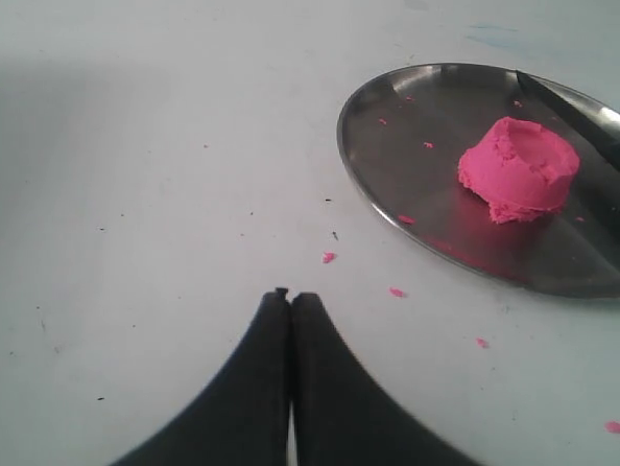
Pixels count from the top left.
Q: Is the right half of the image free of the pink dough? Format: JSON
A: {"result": "no"}
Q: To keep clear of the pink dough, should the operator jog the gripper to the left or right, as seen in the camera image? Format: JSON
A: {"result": "left"}
